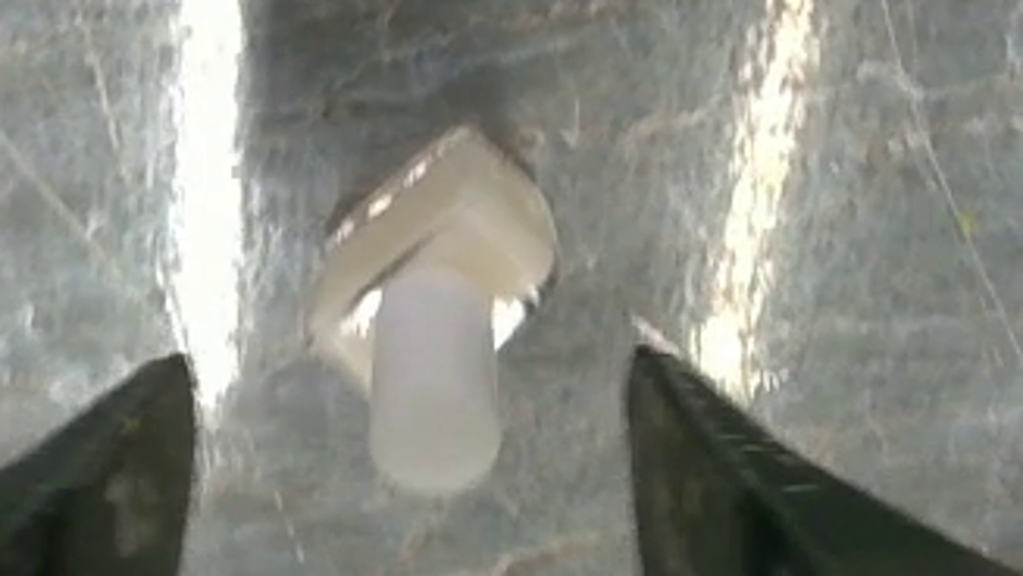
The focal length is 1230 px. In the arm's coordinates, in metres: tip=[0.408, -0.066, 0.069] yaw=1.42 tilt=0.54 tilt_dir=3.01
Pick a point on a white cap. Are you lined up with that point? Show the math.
White cap: at (439, 433)
Spot straight below the gripper: (411, 386)
Error right in the image: about 0.003 m
Error up in the image: about -0.002 m
Image right, in the arm's axes = (cos(yaw), sin(yaw)) = (cos(1.42), sin(1.42)) = (0.150, 0.989)
Image up, in the arm's axes = (-sin(yaw), cos(yaw)) = (-0.989, 0.150)
Move = error right * image right + error up * image up = 0.003 * (0.150, 0.989) + (-0.002) * (-0.989, 0.150) = (0.002, 0.003) m
Target = tip + move = (0.408, -0.066) + (0.002, 0.003) = (0.410, -0.063) m
Distance to move = sqrt(0.002^2 + 0.003^2) = 0.004 m
Lined up (within 0.02 m)? 0.004 < 0.02, so yes
